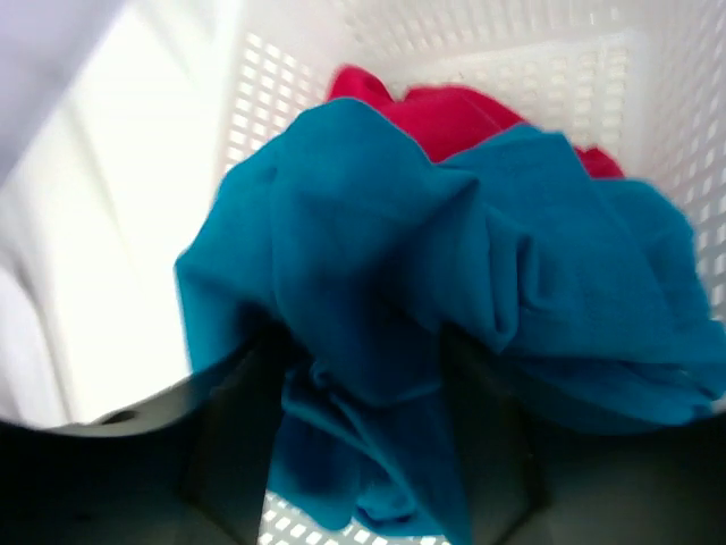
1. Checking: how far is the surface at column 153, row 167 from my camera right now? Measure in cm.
About 47.7 cm
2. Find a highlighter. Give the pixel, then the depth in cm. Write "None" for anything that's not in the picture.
None
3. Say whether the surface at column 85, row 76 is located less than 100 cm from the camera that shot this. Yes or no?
Yes
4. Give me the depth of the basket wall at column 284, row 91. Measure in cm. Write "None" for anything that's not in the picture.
About 29.6 cm
